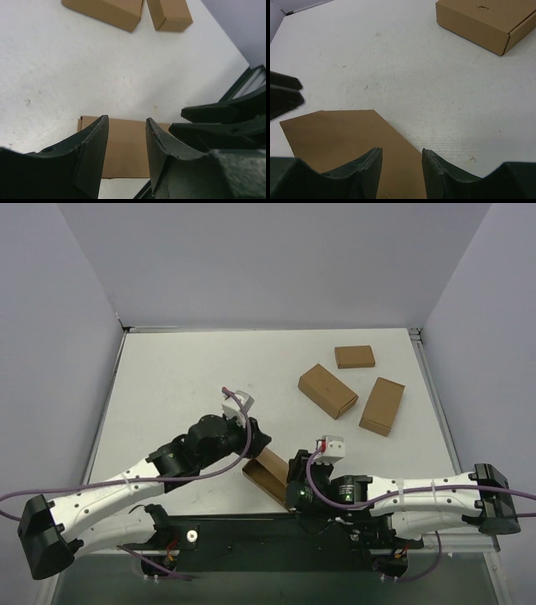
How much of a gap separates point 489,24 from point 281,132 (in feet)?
1.701

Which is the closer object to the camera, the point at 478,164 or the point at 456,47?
the point at 478,164

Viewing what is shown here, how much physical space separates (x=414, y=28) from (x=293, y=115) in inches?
15.25

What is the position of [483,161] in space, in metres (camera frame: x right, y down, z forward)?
(0.122, 0.094, 0.242)

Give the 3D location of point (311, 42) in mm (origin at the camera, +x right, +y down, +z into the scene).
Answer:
(-312, -194, 559)

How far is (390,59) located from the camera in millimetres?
402

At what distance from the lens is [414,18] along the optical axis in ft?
1.463

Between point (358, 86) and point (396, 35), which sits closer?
point (358, 86)

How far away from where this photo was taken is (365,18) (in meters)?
0.522

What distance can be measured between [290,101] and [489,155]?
262 millimetres

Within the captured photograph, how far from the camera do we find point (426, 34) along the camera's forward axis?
403 mm

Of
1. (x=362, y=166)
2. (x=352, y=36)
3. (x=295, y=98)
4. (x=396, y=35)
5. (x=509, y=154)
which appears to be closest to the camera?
(x=362, y=166)

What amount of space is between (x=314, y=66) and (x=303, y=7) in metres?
0.418

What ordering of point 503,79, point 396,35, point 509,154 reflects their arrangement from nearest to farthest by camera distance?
point 509,154 → point 503,79 → point 396,35

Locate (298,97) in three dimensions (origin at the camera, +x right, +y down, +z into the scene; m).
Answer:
(-0.086, -0.001, 0.135)

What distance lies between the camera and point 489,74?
0.303 metres

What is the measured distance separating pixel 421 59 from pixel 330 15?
0.450 metres

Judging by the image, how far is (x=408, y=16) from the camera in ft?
1.498

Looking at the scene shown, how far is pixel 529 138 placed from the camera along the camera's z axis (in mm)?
238

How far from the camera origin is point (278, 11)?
2.407 feet

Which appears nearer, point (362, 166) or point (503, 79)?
point (362, 166)

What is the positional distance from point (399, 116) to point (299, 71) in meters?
0.380

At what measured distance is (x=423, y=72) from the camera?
1.157 ft
